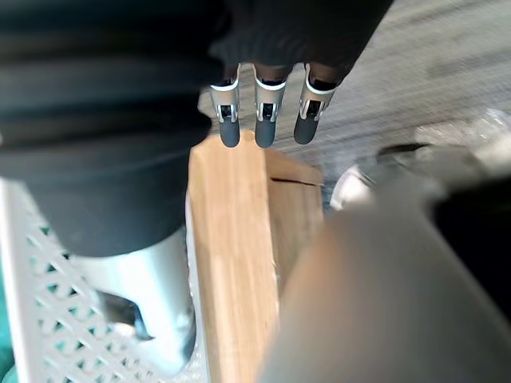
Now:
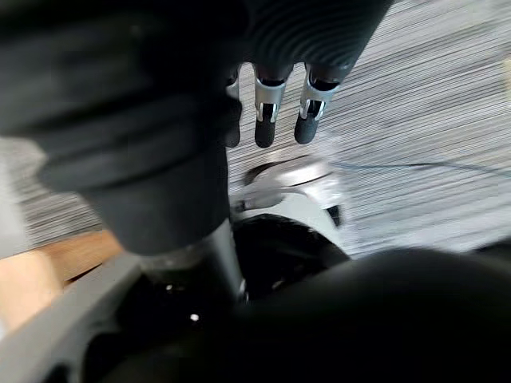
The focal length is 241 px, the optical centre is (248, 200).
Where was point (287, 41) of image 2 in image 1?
on the gripper
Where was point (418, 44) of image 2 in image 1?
out of view
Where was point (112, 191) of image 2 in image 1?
moved
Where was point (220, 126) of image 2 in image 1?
on the gripper
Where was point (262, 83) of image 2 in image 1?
on the gripper
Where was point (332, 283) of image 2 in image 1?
on the gripper
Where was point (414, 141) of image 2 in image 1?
out of view
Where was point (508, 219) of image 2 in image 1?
out of view
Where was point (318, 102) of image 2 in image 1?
on the gripper
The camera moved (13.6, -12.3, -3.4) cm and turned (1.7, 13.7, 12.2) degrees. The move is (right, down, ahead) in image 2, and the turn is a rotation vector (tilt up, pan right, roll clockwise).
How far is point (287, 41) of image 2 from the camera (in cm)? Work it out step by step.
Same point in image 1: it moves with the camera, so can't triangulate
Depth ~ 6.5 cm
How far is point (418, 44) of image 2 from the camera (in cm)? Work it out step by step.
Same point in image 1: out of view, so can't triangulate
Depth ~ 55.7 cm
